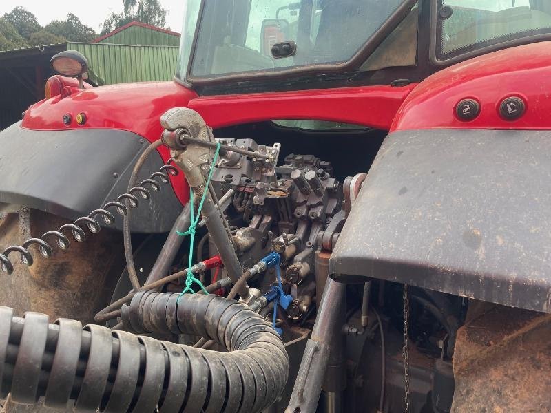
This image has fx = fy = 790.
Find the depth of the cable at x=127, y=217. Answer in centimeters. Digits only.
244

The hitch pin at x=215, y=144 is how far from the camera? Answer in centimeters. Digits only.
224

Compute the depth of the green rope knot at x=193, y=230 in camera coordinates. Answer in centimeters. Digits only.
220

